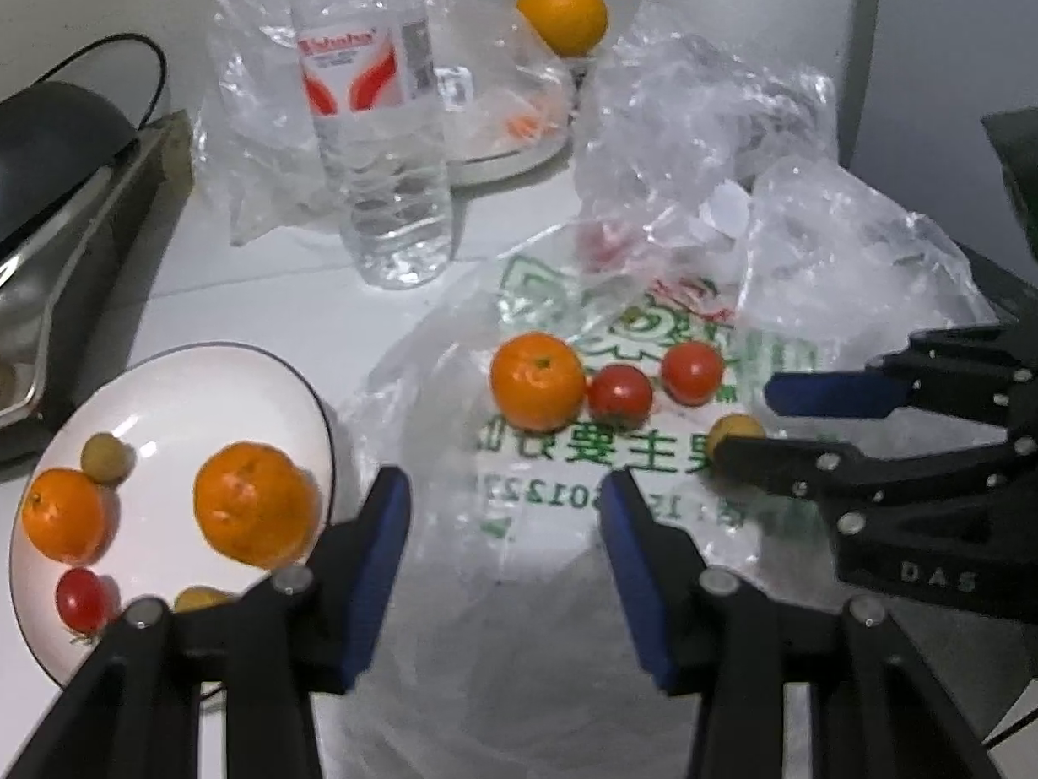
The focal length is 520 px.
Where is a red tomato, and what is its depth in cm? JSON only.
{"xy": [694, 366], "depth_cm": 21.1}
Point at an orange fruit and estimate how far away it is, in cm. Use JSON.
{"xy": [257, 515], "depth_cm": 15.2}
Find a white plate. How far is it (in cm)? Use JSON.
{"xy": [182, 404], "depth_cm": 22.2}
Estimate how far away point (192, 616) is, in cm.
6.7
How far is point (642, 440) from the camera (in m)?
0.211
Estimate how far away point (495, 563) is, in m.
0.177
